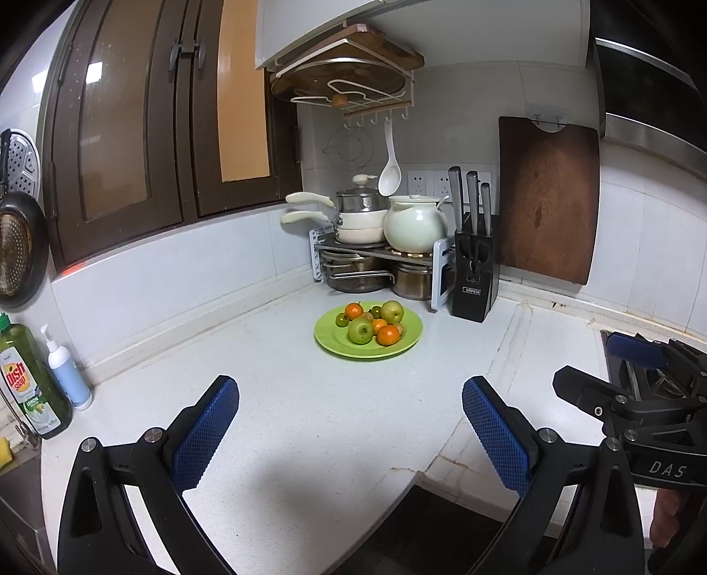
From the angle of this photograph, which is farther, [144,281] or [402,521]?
[144,281]

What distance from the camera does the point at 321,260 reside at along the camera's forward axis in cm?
81.9

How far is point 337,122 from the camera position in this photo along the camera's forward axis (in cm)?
69.9

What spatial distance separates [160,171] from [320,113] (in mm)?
495

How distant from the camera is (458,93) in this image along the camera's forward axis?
0.54 meters

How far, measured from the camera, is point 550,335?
48.7 centimetres

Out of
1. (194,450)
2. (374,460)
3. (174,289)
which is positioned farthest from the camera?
(174,289)

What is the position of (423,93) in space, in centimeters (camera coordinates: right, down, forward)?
(20.7, -59.1, 59.1)

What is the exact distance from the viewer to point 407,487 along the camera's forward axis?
0.25 meters

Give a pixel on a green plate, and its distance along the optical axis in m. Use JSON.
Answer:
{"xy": [329, 343], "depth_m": 0.511}

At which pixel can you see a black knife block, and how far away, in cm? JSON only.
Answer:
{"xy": [475, 283], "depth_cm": 55.4}

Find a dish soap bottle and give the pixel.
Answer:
(31, 380)

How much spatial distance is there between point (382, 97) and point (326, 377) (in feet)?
2.19

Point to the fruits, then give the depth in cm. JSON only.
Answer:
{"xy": [375, 323], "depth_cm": 53.8}

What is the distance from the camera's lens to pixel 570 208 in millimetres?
457

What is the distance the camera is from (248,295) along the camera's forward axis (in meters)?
0.69

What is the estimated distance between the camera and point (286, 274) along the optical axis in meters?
0.78

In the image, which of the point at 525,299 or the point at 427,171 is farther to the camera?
the point at 427,171

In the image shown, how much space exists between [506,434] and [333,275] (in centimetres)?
63.7

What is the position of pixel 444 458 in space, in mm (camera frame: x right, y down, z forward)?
(116, 194, 281)

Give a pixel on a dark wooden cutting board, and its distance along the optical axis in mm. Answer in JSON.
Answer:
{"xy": [550, 203], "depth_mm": 490}

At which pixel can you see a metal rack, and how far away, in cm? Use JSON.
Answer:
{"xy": [316, 247], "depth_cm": 78.8}

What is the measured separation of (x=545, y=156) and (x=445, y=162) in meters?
0.29
